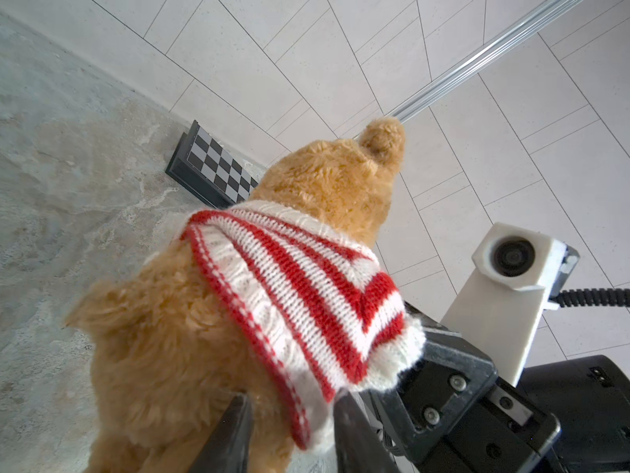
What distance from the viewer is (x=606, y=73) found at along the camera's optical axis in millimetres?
619

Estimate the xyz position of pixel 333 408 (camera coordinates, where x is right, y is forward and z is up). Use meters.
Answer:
(0.005, 0.083, -0.052)

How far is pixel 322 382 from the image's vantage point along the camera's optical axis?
0.273 ft

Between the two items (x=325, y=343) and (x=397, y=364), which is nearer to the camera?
(x=325, y=343)

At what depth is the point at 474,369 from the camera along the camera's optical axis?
143 millimetres

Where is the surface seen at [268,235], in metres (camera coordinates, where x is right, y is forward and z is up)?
(-0.018, 0.098, 0.000)

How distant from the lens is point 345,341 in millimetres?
90

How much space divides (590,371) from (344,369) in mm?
204

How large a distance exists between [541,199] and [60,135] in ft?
2.891

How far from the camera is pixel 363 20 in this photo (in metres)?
0.539

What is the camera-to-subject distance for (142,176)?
38.6cm

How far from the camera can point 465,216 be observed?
0.702 meters

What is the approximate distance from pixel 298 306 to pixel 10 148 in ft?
1.243

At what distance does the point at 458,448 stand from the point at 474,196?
66.4 cm

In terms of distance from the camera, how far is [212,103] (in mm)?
555

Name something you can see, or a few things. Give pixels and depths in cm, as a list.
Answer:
- red-and-white striped sweater (295, 287): 9.0 cm

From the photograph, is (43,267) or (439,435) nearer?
(439,435)

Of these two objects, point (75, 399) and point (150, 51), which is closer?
point (75, 399)
